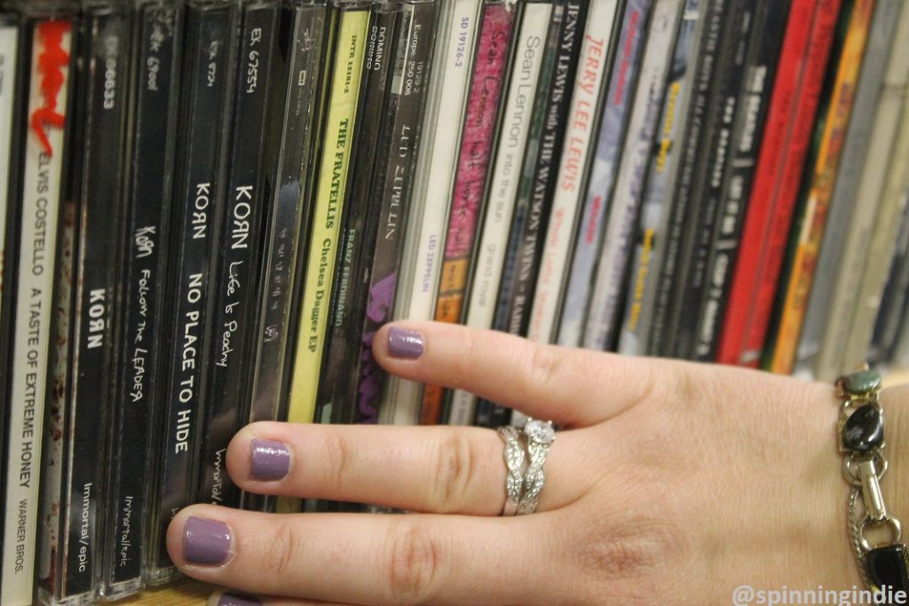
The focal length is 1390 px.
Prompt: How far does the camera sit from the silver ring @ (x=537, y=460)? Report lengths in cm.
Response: Its depth is about 29.9 cm.

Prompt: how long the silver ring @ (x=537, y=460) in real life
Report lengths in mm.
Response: About 20 mm, I think.

